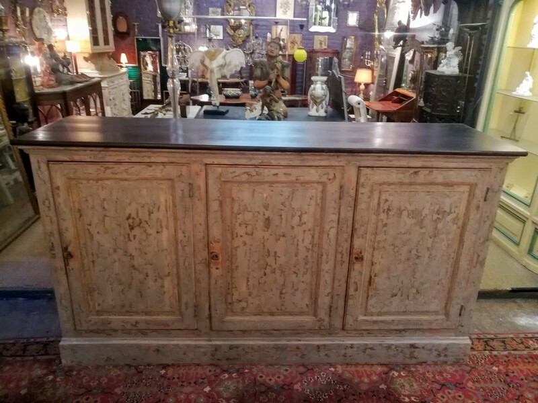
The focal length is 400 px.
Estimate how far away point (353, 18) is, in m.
6.505
